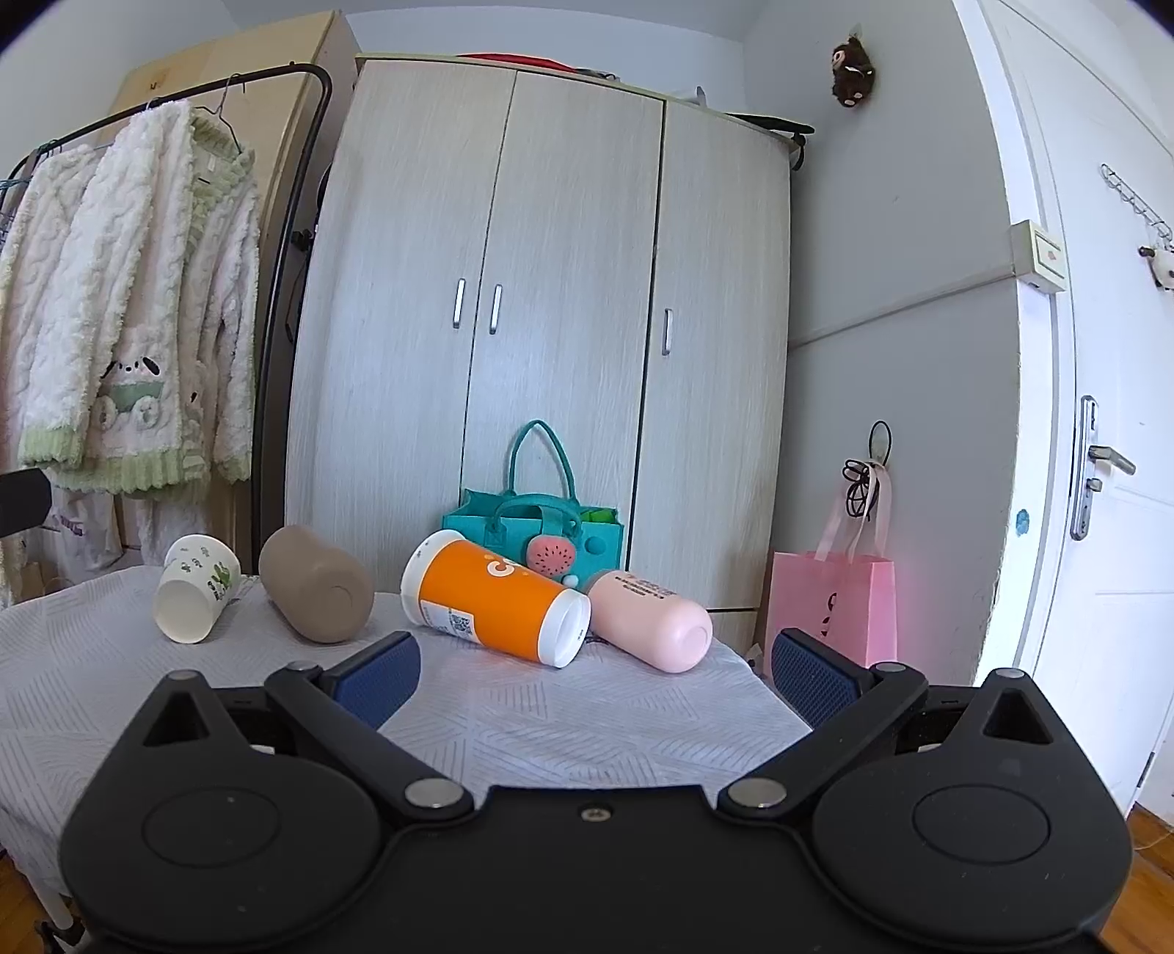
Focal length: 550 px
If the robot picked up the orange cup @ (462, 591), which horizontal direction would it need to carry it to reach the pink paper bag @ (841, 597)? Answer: Right.
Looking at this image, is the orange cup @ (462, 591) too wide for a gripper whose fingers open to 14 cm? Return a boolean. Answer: False
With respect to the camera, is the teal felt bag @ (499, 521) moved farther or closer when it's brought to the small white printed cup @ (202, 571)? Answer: Closer.
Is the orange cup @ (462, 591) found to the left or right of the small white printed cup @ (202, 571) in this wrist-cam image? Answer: Right.
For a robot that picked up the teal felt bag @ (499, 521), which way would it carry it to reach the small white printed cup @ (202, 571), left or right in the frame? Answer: Left.
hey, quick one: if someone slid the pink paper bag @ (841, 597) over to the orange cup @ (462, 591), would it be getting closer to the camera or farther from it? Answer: Closer.
